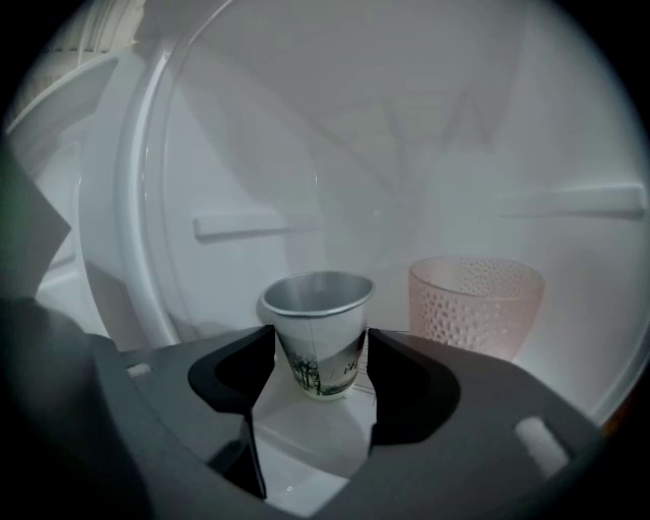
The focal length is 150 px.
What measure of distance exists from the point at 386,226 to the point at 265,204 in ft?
0.405

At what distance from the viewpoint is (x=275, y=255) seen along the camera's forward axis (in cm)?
13.0

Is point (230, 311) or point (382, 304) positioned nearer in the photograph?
point (230, 311)

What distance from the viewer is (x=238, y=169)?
0.320ft

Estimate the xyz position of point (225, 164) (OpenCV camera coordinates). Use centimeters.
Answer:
(-6.9, -6.6, 8.9)

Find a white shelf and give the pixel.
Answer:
(306, 458)

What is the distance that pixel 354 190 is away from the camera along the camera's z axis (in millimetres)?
164

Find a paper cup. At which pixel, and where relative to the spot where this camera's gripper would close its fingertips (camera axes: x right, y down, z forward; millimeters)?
[317,340], offset (4, -13, -40)

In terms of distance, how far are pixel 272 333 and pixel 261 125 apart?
0.173 meters

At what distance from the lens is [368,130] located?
142 millimetres

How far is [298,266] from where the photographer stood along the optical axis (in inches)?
6.10

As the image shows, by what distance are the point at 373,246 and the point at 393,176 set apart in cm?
8.0

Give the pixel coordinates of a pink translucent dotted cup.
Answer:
(476, 306)

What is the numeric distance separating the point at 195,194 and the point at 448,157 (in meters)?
0.218

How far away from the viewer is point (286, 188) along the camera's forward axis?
143mm

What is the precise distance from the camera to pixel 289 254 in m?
0.145

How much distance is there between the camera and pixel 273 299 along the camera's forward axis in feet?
0.310

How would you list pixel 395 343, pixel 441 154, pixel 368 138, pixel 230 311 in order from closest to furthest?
1. pixel 395 343
2. pixel 230 311
3. pixel 441 154
4. pixel 368 138

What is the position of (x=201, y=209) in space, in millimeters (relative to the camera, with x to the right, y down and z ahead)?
(-74, -28, 77)

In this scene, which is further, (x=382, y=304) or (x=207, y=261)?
(x=382, y=304)
